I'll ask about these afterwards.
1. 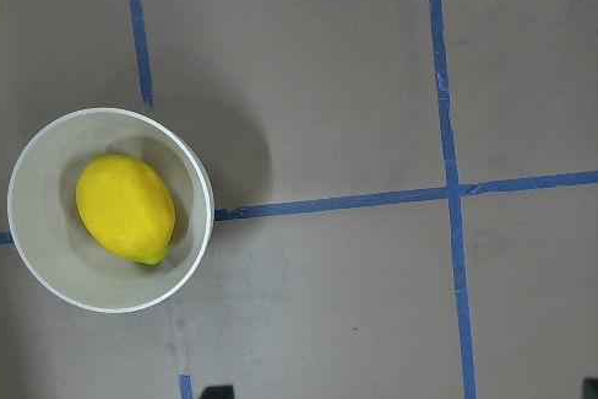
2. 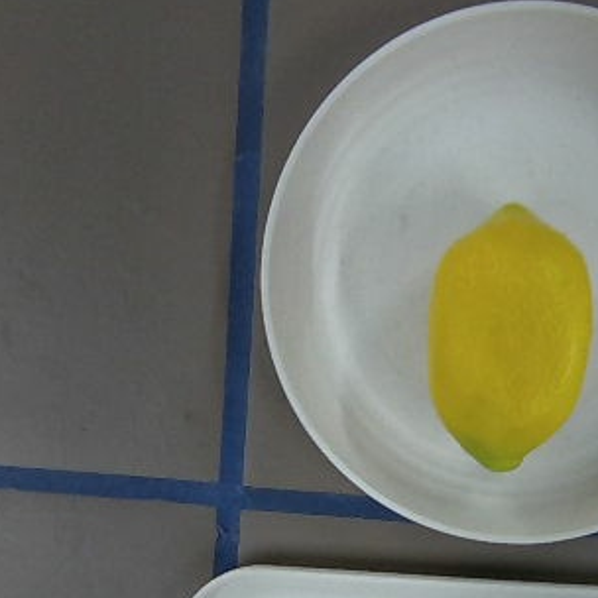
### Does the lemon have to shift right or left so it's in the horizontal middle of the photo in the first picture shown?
Right

